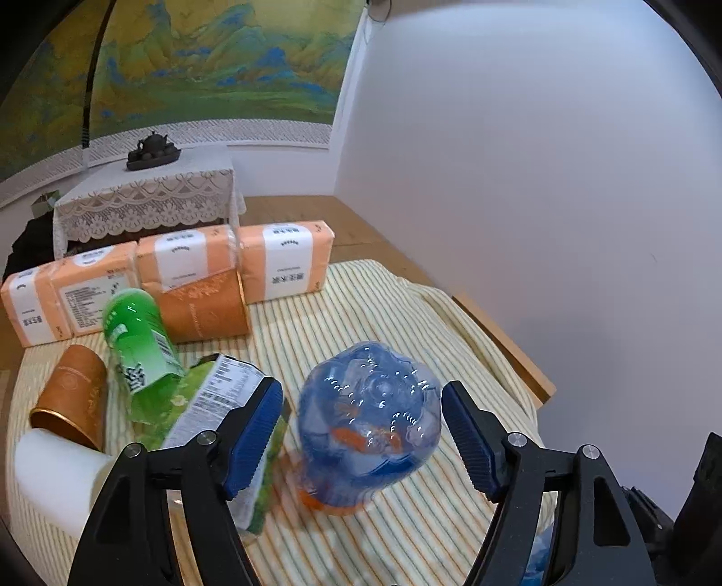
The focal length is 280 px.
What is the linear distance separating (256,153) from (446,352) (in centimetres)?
154.0

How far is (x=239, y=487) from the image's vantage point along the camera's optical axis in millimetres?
60

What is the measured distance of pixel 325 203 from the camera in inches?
62.59

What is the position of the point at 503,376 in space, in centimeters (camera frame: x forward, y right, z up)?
(32.5, 18.6, -9.2)

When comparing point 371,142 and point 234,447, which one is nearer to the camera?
point 234,447

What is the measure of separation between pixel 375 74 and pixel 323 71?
0.303m

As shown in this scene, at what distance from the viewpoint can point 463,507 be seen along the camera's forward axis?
174 mm

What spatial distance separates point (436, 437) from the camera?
10.4 cm

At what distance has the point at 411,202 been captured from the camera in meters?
1.140

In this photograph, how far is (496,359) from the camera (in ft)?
1.127

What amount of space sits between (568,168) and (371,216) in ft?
3.350

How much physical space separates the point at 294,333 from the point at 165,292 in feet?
0.478

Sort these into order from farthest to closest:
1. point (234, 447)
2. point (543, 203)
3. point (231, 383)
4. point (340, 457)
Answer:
point (543, 203)
point (231, 383)
point (340, 457)
point (234, 447)

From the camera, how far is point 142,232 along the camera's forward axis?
0.696 m

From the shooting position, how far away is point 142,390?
13.9 centimetres

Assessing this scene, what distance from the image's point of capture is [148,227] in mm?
698

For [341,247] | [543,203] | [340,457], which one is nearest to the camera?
[340,457]

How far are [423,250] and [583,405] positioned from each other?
0.854 m

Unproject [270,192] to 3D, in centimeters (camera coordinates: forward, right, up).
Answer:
(152.8, -56.4, 69.5)

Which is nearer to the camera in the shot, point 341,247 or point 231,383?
point 231,383

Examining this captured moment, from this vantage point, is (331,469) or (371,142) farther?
(371,142)

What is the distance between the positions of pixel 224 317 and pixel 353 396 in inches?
6.94

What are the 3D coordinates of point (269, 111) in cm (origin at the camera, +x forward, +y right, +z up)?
(119.2, -51.8, 107.9)
